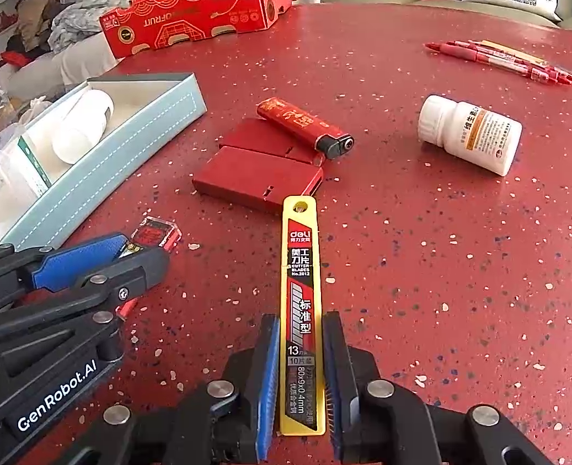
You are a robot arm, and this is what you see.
Straight-line distance, the long yellow cutter-blade case at [301, 278] to point [303, 36]: 357 millimetres.
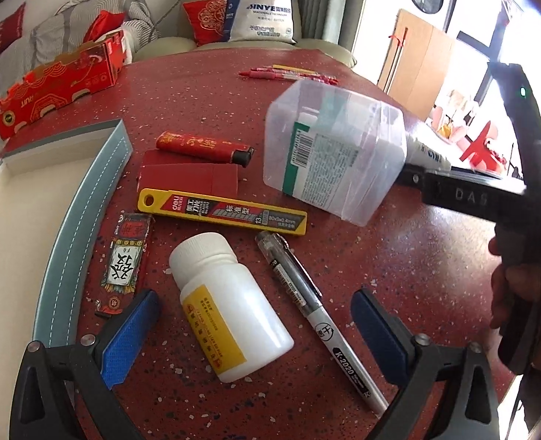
Straight-line distance, the grey tray at [75, 232] to the red worktop at [408, 269]: 215 millimetres.
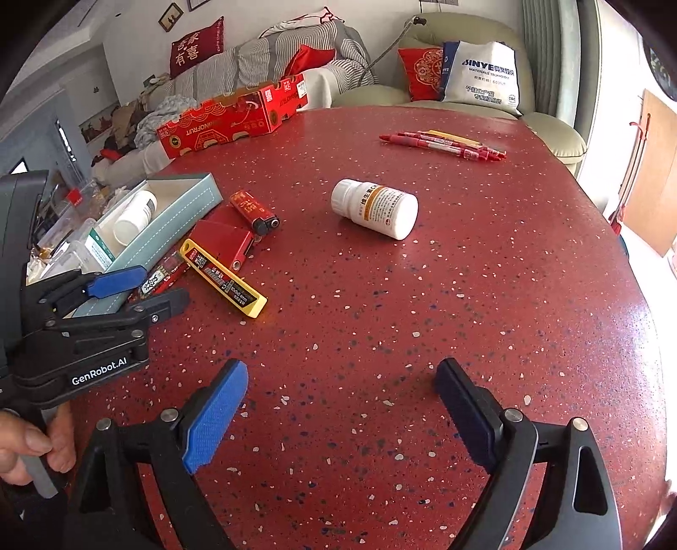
Straight-line distance, point [351, 92] to the white pill bottle at [375, 207]: 986 millimetres.
